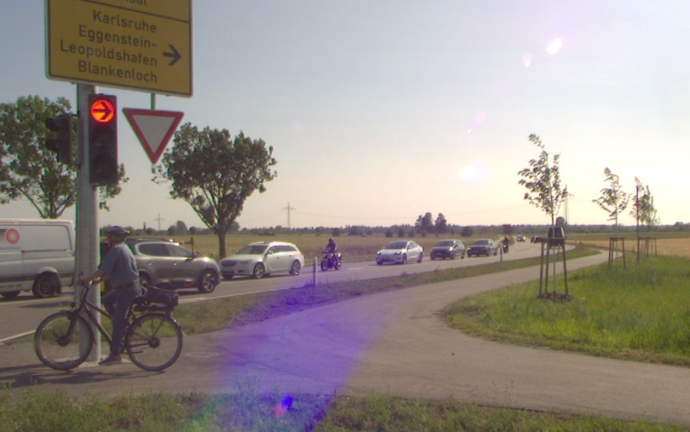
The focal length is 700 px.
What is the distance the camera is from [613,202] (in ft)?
107

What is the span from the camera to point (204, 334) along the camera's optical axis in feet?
41.2

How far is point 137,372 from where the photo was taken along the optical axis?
8.89 metres

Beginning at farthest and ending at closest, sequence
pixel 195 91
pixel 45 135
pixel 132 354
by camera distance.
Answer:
pixel 45 135
pixel 195 91
pixel 132 354

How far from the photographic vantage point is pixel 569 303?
20.1m

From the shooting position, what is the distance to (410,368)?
9565 millimetres

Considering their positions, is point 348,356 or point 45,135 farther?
point 45,135

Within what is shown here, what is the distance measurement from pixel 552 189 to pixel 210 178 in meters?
33.2

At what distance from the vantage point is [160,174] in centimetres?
4823

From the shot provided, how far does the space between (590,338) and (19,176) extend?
3322cm

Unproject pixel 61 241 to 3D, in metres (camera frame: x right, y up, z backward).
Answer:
(-8.56, -0.76, -21.43)

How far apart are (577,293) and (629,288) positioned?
2.92 m

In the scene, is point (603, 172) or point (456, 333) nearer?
point (456, 333)

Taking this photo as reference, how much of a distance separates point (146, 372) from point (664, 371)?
23.4ft

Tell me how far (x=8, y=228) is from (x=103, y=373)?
1318cm

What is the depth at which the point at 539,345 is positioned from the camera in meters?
12.0

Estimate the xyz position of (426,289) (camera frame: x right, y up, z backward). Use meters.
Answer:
(2.90, -2.51, -24.59)

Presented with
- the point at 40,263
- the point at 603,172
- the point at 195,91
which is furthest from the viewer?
the point at 603,172

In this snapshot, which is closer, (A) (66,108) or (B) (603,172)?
(B) (603,172)

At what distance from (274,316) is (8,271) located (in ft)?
28.6

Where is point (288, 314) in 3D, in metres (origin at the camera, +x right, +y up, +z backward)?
(-1.33, -2.26, -16.54)

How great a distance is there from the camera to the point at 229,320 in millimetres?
14784

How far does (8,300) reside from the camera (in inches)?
777
